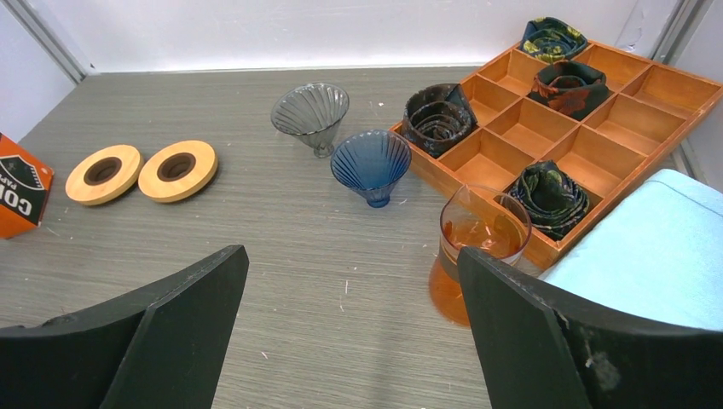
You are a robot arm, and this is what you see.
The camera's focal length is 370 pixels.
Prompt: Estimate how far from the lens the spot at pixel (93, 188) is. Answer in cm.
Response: Maybe 55.7cm.

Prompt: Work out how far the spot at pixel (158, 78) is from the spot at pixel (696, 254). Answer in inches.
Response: Around 36.1in.

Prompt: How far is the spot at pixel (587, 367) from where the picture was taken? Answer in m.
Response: 0.067m from the camera.

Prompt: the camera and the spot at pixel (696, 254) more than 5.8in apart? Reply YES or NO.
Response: YES

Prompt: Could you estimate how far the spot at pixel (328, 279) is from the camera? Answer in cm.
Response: 43.4cm, roughly.

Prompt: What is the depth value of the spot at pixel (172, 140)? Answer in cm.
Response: It's about 64.1cm away.

